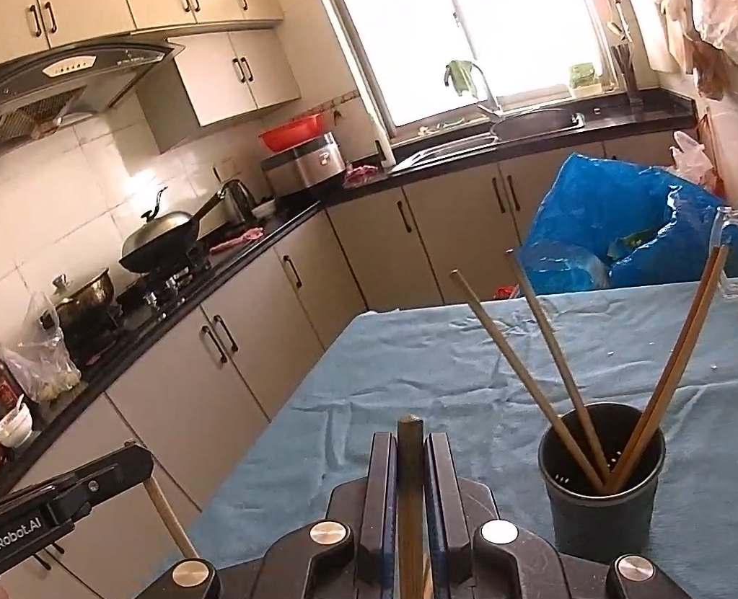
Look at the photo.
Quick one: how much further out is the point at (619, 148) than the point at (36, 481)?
Approximately 1.6 ft
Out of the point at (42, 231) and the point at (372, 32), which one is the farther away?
The point at (372, 32)
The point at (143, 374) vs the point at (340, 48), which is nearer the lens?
The point at (143, 374)
